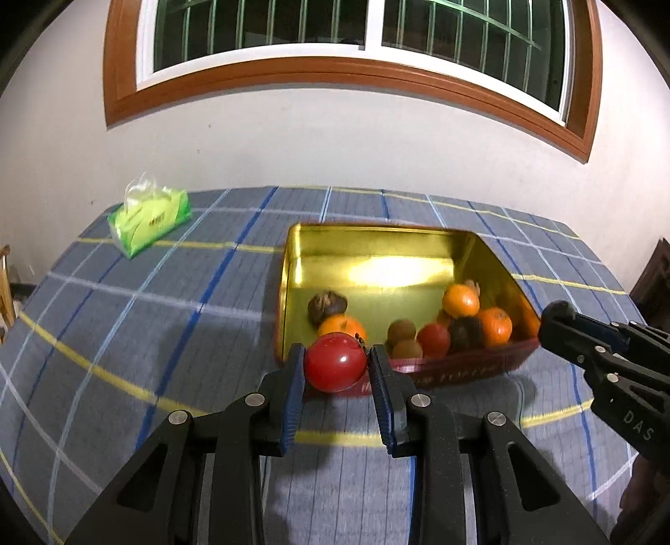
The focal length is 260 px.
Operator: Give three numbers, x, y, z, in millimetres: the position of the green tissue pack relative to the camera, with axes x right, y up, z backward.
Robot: (-277, 109, -304)
